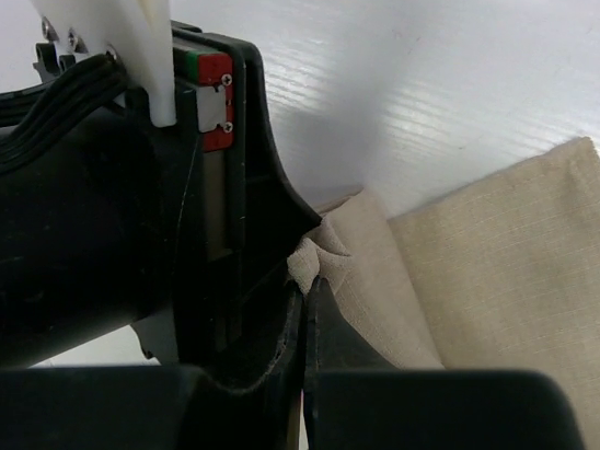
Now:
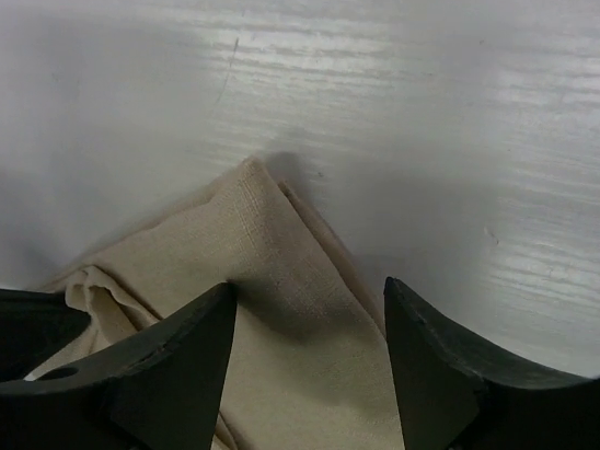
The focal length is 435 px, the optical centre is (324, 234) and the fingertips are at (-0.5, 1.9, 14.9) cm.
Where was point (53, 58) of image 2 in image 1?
[399, 18]
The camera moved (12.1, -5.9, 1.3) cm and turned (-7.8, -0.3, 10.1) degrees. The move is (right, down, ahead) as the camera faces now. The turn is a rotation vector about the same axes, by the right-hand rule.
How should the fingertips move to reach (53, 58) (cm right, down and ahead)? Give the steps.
In image 1: (399, 18)
Lens distortion: small
Without the rotation = (399, 18) rotated by (7.8, 0.3, -10.1) degrees = (360, -73)
Disparity in x = 360 − 53 = 307 px
Pixels from centre = 360 − 324 = 36 px
Depth = (focal length × move right − pixels from centre × move ahead) / disparity = (435 × 12.1 − 36 × 1.3) / 307 = (5263.5 − 46.8) / 307 = 5216.7 / 307 = 17.0 cm
Right of the camera ≈ -10.8 cm
Down from the camera ≈ -7.0 cm
Offset = (right, down, depth) − fingertips = (-10.8, -7.0, 17.0) − (-0.5, 1.9, 14.9) = (-10.3, -8.9, 2.1) cm
Would closing now pinch that exact spot? no
